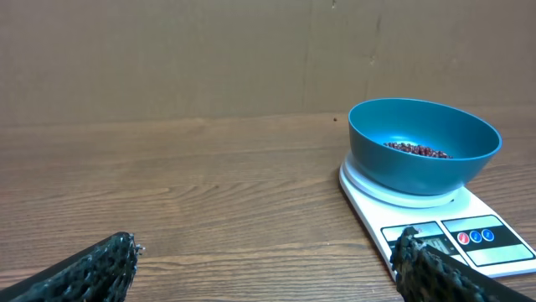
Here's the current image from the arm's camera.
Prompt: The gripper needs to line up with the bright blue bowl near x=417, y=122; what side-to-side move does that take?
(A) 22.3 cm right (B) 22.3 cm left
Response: A

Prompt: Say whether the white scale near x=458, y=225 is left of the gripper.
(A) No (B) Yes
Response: A

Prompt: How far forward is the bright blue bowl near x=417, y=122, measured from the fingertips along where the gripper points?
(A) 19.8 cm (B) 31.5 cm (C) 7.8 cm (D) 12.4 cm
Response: B

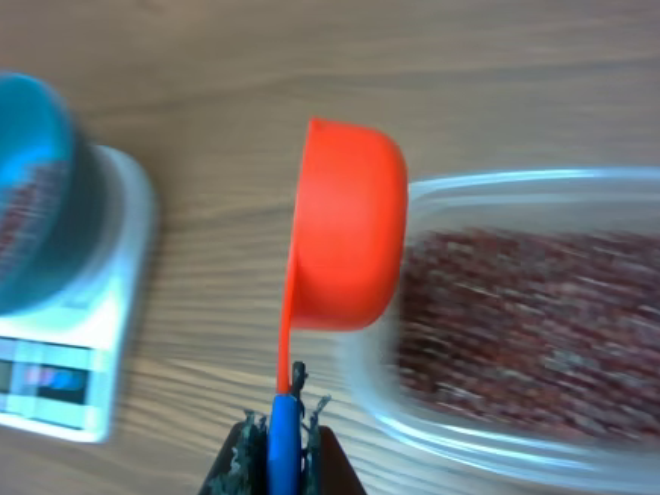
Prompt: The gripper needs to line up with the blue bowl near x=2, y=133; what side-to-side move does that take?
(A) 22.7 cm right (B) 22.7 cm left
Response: B

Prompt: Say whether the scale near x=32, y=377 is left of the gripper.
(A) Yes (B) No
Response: A

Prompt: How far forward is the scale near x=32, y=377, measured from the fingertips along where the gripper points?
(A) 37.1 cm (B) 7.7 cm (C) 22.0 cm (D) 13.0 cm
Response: C

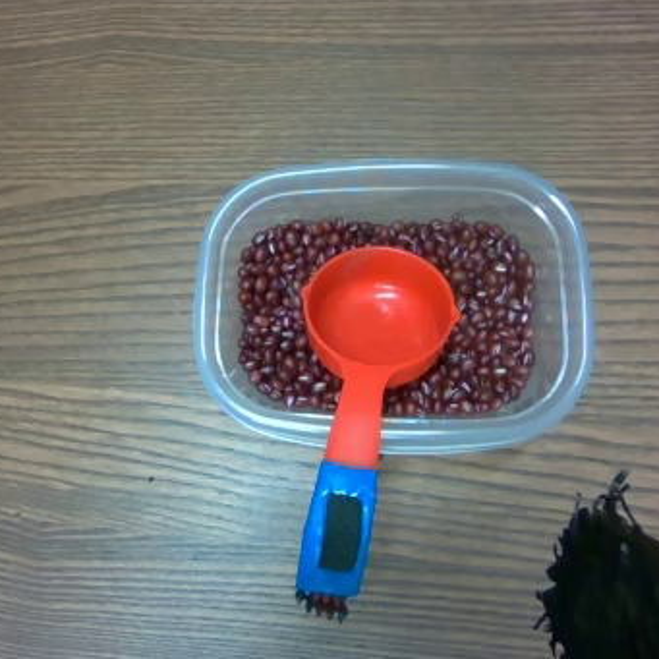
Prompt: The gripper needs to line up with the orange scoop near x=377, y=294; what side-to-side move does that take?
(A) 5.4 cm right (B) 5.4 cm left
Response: A

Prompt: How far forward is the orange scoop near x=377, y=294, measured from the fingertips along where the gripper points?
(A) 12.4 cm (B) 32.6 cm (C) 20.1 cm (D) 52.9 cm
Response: C

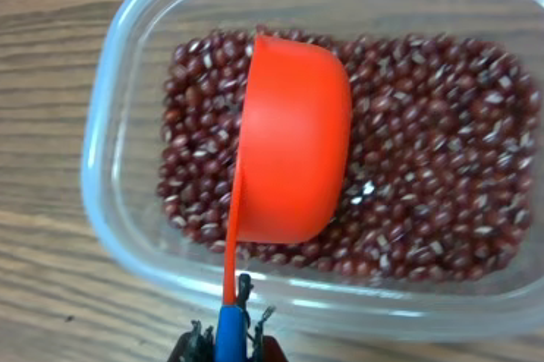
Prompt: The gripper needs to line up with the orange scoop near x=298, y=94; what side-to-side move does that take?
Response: 1.4 cm right.

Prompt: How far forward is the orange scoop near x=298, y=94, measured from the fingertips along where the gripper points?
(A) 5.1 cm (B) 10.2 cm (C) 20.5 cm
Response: A

